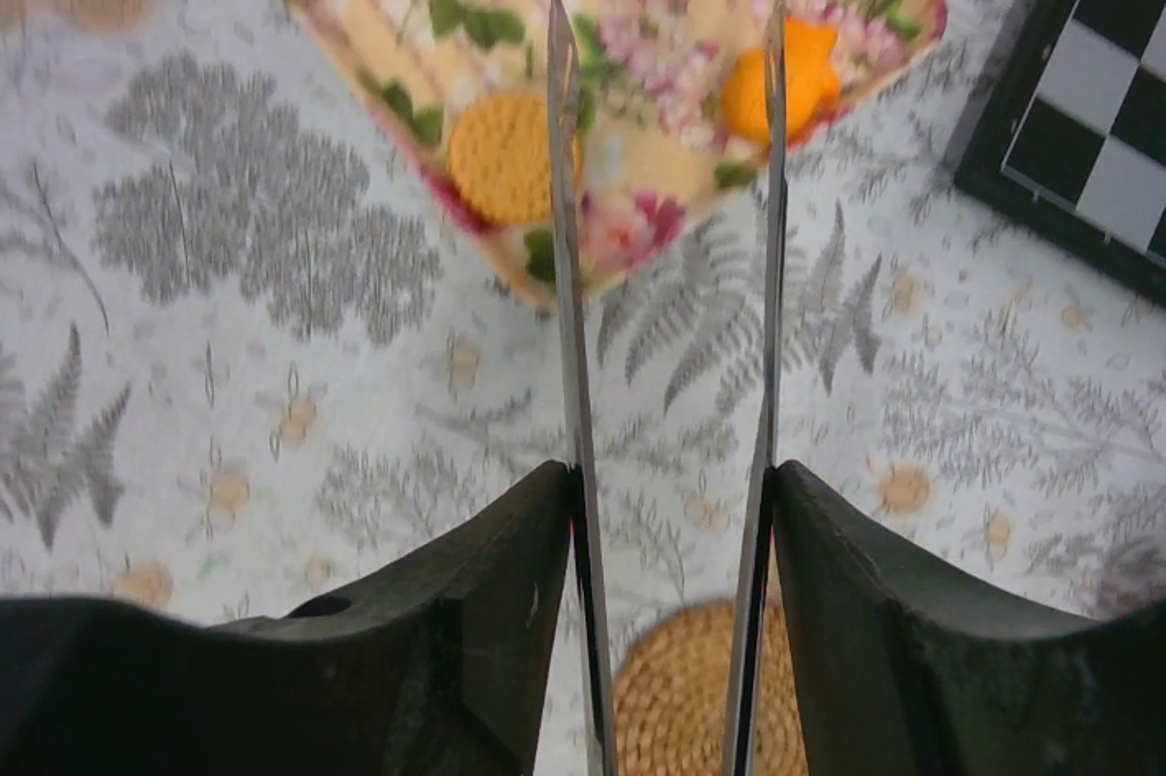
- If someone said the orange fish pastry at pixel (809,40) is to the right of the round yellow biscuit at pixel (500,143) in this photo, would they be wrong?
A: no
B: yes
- A
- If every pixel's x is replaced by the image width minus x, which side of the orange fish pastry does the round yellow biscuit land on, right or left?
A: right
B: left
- A
